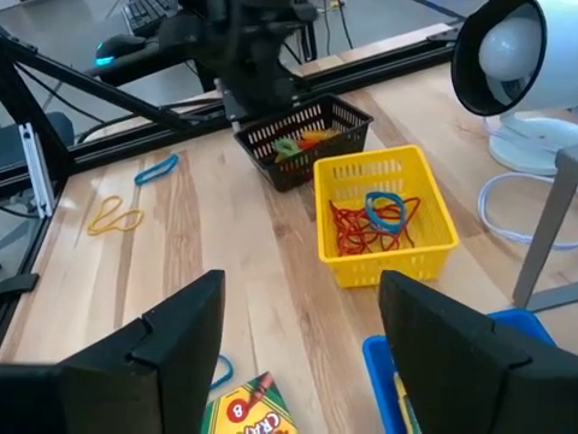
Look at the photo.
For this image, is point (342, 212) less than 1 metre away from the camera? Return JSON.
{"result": true}

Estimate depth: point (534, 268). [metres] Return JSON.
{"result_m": 0.291}

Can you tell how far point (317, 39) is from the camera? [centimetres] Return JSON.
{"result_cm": 149.5}

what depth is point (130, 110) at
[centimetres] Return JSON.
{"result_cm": 62.1}

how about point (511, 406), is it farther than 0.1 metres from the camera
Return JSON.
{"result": false}

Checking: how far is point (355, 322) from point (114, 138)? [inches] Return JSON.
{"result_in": 22.4}

